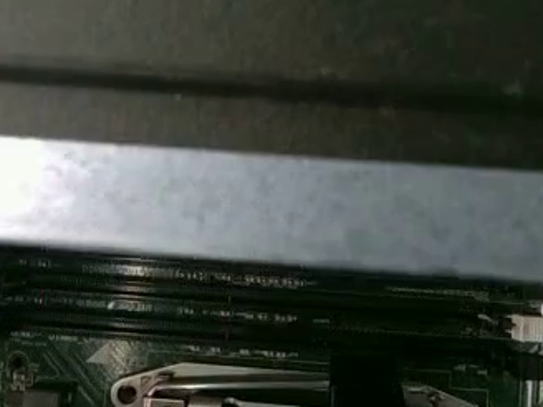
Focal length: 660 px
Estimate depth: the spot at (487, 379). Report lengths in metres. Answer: 0.185
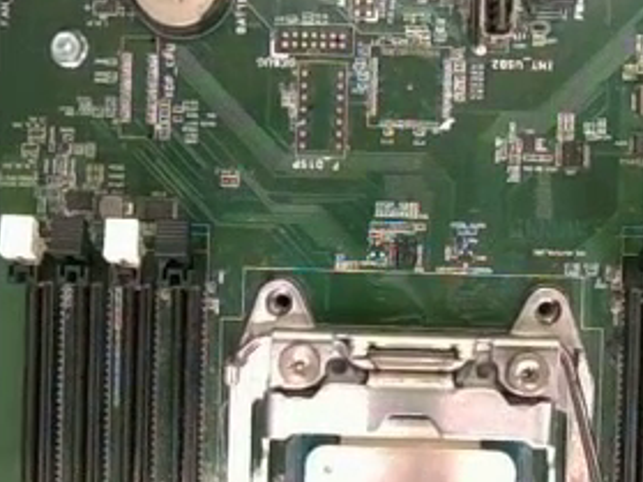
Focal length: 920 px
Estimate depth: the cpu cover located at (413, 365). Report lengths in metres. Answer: 0.186
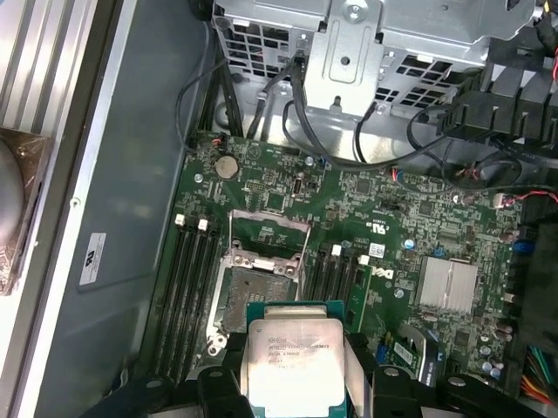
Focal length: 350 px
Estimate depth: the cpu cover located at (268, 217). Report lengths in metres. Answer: 0.309
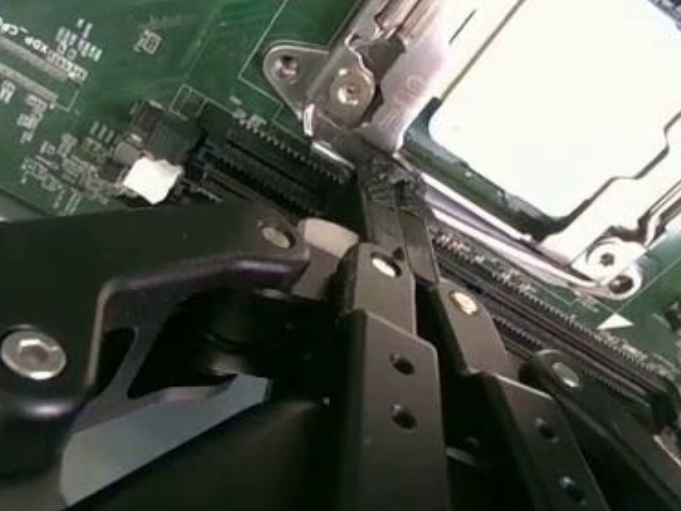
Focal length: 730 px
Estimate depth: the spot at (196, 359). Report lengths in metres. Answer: 0.106
